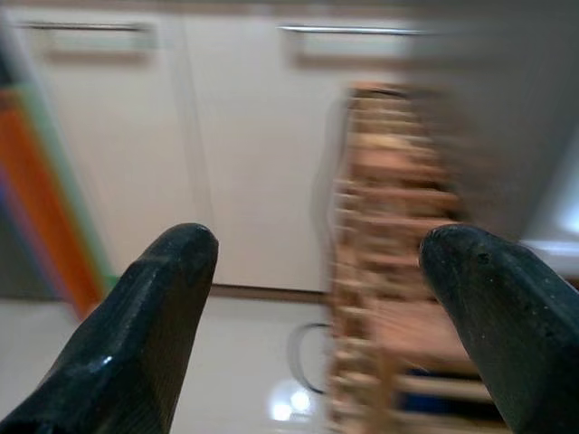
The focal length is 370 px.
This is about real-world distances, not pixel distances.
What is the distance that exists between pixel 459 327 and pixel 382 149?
1.155ft

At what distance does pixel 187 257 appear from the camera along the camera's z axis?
0.08 metres

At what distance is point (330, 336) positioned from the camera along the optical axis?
92.1cm

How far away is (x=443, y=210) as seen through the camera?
336mm

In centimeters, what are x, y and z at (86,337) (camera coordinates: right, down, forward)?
(-3.2, 2.0, 5.8)

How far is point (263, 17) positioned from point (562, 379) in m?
0.61

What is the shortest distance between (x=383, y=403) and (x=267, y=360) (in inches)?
25.72

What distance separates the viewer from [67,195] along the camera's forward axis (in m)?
0.82

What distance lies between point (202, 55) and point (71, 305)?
2.266ft

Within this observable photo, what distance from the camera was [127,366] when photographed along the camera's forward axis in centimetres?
5.6

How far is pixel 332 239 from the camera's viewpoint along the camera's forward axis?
0.81m

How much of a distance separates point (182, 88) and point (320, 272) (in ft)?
1.66

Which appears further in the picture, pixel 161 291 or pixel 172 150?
pixel 172 150

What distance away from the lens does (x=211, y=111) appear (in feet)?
2.22

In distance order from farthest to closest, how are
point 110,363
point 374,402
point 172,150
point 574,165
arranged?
1. point 172,150
2. point 374,402
3. point 574,165
4. point 110,363

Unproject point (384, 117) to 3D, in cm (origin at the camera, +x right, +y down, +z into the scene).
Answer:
(14.2, -14.2, 54.2)

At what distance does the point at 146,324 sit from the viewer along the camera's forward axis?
0.06 meters

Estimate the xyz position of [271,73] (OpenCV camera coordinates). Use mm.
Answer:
(-29, -236, 618)

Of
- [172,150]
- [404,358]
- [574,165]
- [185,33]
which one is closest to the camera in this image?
[574,165]

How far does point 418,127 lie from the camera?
464mm

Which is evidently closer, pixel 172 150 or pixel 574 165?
pixel 574 165

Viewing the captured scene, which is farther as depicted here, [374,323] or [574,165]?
[374,323]

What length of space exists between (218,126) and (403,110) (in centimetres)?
33.8
